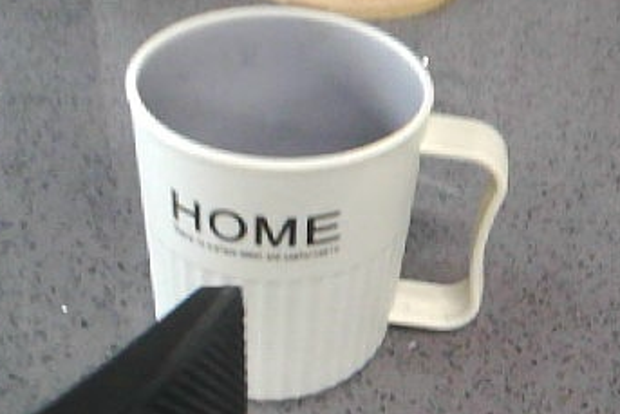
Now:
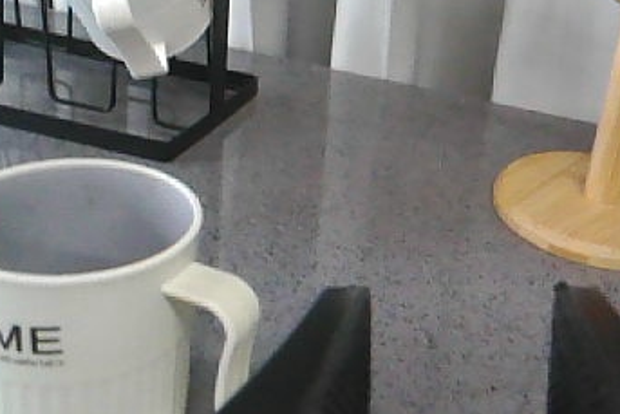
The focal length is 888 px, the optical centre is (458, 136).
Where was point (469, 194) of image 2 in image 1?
out of view
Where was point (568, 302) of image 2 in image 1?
on the gripper
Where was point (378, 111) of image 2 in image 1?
out of view
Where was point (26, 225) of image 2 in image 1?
out of view
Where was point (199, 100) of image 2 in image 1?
out of view
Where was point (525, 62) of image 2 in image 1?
out of view
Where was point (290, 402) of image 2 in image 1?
on the gripper
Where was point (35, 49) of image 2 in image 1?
out of view
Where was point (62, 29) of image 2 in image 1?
out of view
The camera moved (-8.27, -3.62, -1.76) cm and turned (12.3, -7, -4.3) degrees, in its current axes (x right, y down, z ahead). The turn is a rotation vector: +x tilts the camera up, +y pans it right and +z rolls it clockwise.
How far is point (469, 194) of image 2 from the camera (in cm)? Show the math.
Match in image 1: out of view, so can't triangulate
Estimated depth ≈ 56.4 cm
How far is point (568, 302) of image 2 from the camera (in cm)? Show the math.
Match in image 1: it moves with the camera, so can't triangulate
Estimated depth ≈ 11.4 cm
